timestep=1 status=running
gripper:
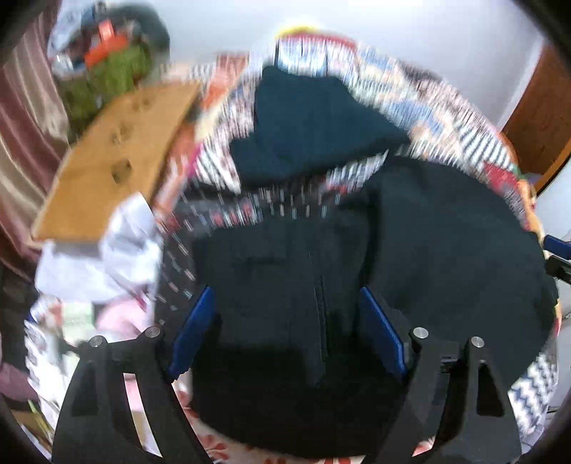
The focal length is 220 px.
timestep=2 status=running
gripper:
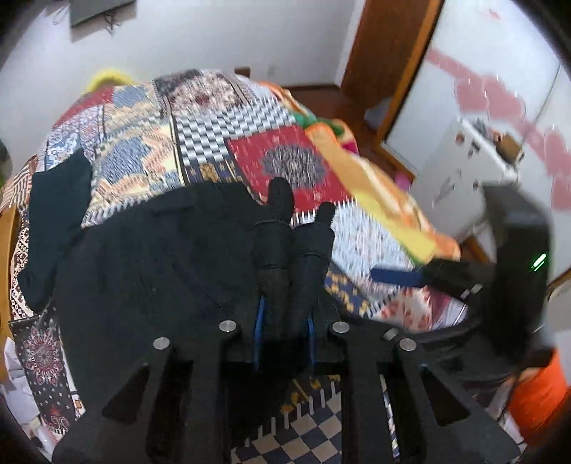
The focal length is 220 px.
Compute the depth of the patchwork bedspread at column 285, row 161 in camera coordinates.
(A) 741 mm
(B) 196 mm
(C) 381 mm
C
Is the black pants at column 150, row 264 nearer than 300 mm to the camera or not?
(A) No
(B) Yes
B
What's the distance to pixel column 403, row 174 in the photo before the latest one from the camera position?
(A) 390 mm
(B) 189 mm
B
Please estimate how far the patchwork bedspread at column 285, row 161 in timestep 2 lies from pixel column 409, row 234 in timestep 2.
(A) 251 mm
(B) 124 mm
A
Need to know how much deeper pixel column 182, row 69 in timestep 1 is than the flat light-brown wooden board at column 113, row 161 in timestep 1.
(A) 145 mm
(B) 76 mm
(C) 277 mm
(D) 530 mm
C
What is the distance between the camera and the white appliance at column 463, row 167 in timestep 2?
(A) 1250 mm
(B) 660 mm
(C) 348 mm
B
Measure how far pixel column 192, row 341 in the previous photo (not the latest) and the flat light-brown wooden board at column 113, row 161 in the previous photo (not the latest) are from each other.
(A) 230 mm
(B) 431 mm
B
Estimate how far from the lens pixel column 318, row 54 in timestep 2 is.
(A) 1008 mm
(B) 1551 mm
B
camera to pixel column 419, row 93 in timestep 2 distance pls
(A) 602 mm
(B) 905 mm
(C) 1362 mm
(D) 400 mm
B
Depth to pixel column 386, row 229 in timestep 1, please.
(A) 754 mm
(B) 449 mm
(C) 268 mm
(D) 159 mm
D
